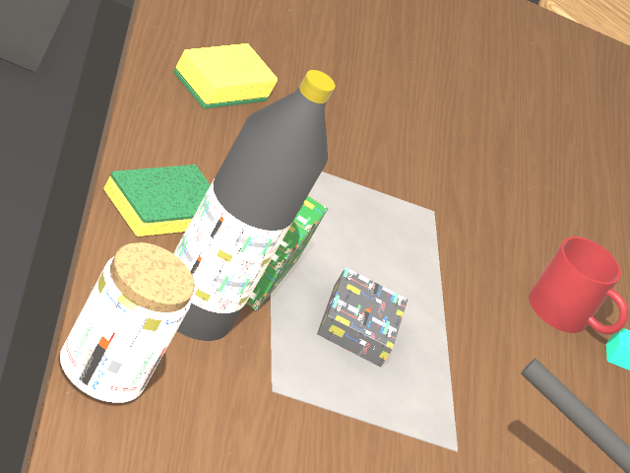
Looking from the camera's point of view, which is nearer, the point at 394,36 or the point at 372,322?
the point at 372,322

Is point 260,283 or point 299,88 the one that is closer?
point 299,88

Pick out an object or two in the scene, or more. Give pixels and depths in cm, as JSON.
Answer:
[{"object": "sponge", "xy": [157, 197], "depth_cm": 261.0}]

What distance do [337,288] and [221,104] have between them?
31.5cm

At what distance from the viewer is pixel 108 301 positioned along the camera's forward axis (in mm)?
2313

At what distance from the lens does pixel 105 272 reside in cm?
232.5

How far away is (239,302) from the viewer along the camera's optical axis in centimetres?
249.1

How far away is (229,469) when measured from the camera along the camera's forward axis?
2383mm

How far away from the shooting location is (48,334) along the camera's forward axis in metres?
3.38

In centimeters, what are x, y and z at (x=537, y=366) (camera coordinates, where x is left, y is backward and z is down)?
(-22.4, -250.9, 13.0)

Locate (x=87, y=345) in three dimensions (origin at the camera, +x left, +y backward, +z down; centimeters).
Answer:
(21.4, -234.4, 10.2)

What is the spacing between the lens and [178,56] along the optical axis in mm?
2874

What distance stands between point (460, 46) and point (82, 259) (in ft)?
2.69

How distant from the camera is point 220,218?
2.43 meters

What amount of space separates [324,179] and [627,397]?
0.42m

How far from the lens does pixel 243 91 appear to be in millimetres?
2838

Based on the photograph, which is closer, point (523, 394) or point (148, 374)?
point (148, 374)

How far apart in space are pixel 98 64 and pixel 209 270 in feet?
4.92
